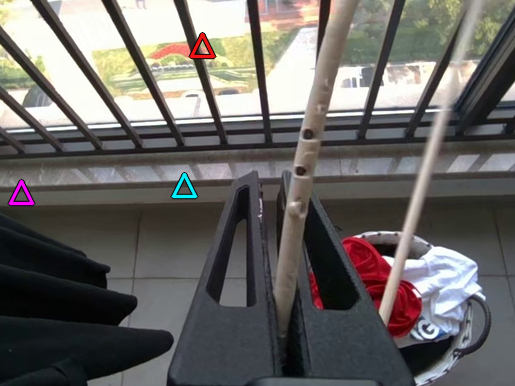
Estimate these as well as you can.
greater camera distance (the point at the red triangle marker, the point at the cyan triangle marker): The point at the cyan triangle marker.
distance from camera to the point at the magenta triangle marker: 51.8 in.
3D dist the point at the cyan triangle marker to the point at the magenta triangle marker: 22.0 in.
